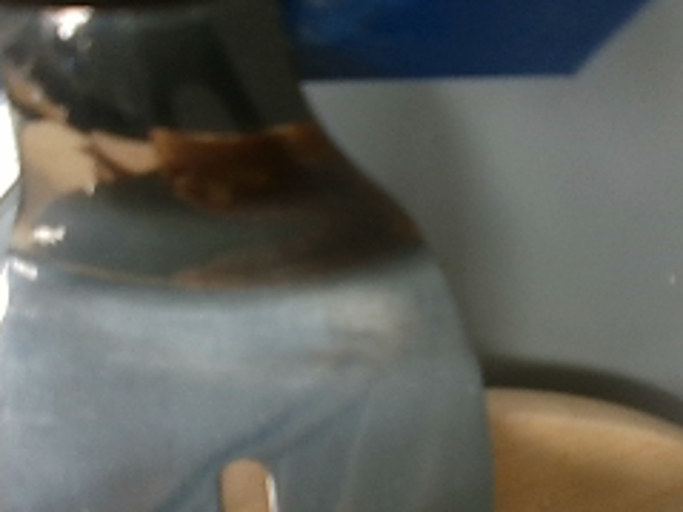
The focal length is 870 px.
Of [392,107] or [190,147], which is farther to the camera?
[392,107]

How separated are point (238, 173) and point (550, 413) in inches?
2.45

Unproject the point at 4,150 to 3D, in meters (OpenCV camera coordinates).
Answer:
(-0.045, -0.014, 0.119)

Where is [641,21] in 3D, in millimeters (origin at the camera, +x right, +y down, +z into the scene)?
(43, -34, 125)

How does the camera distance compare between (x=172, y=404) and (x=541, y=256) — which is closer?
(x=172, y=404)

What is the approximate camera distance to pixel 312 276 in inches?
3.33

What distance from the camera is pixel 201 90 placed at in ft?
0.264

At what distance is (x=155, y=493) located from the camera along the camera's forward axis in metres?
0.084

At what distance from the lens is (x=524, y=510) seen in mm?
123

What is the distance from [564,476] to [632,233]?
39 mm

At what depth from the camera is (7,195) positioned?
120 millimetres

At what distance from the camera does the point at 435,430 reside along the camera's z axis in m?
0.089

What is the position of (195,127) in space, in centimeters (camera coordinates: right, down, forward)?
(-1.3, -1.2, 8.1)

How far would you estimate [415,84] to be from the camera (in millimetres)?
123

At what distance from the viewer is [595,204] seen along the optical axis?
13.2 cm

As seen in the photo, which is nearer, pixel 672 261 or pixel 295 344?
pixel 295 344

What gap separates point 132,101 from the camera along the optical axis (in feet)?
0.261

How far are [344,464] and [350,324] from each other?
1.4 cm

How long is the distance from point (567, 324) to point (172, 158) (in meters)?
0.078
